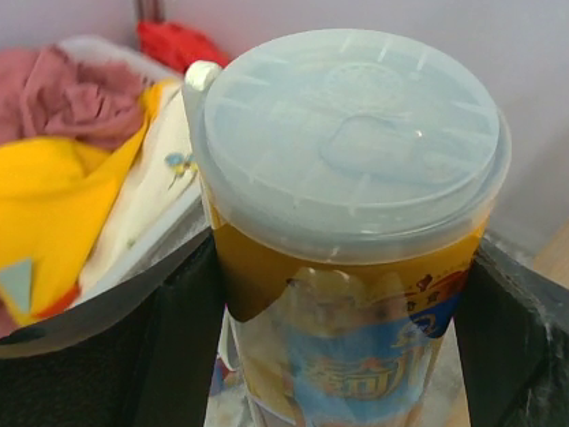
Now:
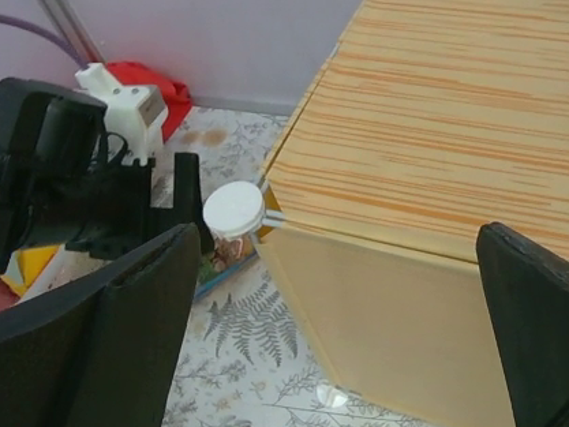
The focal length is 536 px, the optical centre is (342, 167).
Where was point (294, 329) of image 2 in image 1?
out of view
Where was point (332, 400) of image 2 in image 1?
out of view
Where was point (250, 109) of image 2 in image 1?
hidden
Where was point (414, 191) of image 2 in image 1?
out of view
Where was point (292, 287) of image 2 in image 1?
out of view
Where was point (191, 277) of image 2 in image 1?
on the gripper
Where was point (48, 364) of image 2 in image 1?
on the gripper
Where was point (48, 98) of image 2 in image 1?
moved
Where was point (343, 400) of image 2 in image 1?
out of view
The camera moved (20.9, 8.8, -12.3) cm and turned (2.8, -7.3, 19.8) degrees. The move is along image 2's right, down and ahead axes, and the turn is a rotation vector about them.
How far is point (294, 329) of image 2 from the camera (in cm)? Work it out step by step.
In image 1: out of view, so can't triangulate
Estimated depth: about 58.8 cm
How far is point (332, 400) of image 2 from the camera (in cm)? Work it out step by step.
In image 1: out of view, so can't triangulate
Estimated depth: about 52.4 cm
